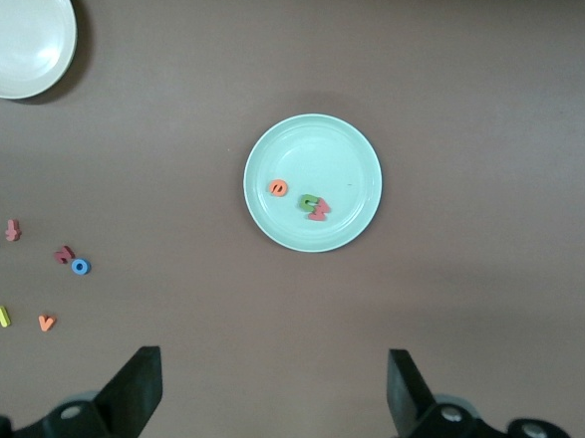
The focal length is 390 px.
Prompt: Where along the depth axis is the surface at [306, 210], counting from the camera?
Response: 577mm

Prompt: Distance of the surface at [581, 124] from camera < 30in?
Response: yes

